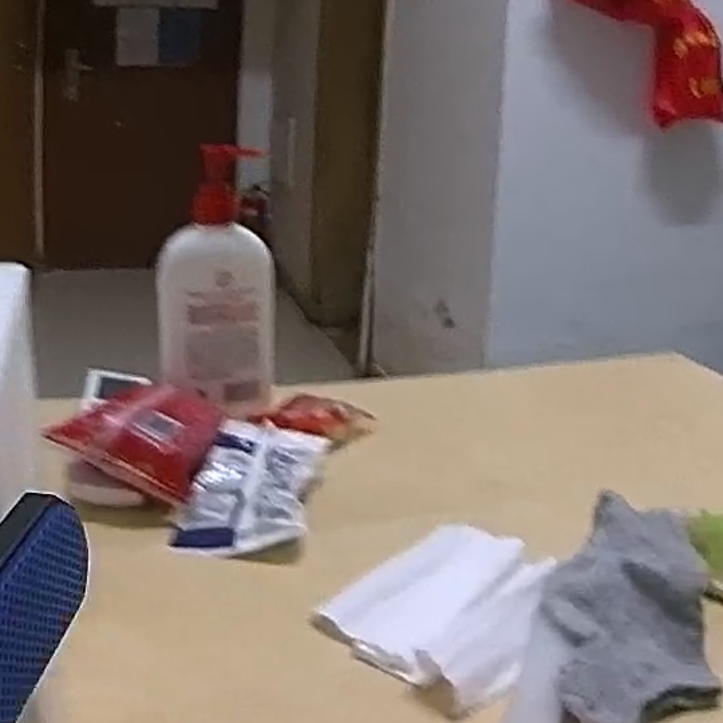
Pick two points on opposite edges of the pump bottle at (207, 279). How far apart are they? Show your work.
True span: about 8.3 cm
Endpoints: (155, 279), (275, 279)
Span in the image = 275 - 155 = 120 px
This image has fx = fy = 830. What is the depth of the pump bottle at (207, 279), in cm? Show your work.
Depth = focal length * true span / span in the image = 830 * 8.3 / 120 = 57.4 cm
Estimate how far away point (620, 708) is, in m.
0.29
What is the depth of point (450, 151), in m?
2.05
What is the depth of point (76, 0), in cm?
372.6
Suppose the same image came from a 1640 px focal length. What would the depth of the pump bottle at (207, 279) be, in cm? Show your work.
Depth = focal length * true span / span in the image = 1640 * 8.3 / 120 = 113.4 cm
